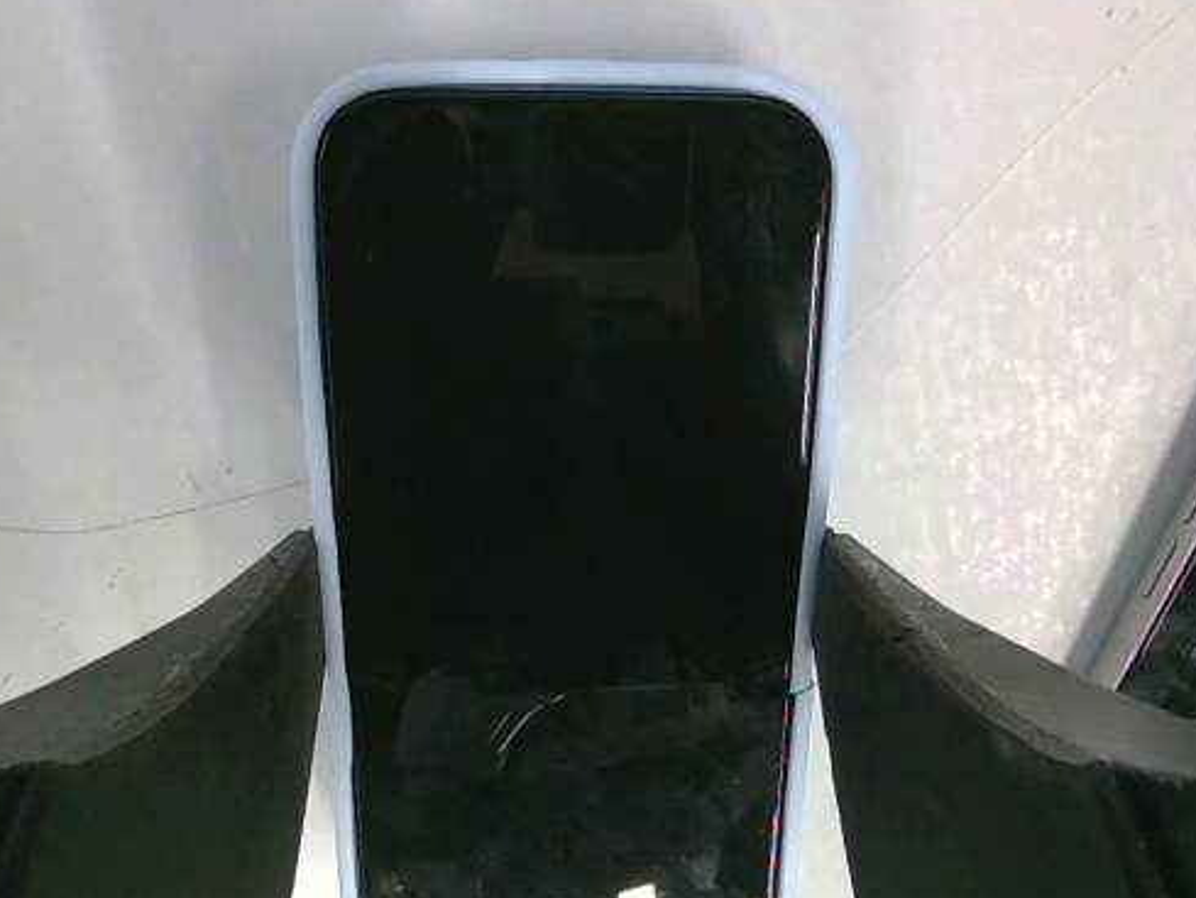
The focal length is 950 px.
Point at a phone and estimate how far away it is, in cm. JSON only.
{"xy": [573, 265], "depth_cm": 13.5}
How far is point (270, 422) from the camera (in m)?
0.161
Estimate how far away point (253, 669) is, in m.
0.101
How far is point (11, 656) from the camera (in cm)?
17.8
